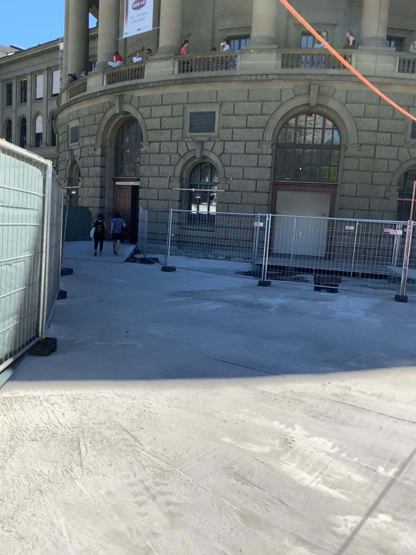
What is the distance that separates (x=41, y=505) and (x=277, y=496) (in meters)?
1.25

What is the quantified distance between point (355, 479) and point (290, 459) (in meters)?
0.41

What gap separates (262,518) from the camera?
237 cm

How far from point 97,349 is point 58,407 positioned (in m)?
1.36

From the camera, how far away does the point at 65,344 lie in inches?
189

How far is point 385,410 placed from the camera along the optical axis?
3932 millimetres

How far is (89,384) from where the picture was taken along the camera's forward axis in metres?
4.05

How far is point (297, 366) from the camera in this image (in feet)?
16.1

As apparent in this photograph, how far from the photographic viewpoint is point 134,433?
3154mm

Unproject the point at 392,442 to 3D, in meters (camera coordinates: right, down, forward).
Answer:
(1.33, 1.21, 3.34)

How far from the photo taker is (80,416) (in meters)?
3.36

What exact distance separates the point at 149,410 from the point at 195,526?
4.59 ft

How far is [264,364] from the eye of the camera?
16.1ft

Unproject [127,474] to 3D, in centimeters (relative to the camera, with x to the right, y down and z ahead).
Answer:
(-47, 114, 264)

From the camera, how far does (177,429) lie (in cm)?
328

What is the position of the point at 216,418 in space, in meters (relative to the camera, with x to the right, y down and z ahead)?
(0.06, 1.09, 3.52)
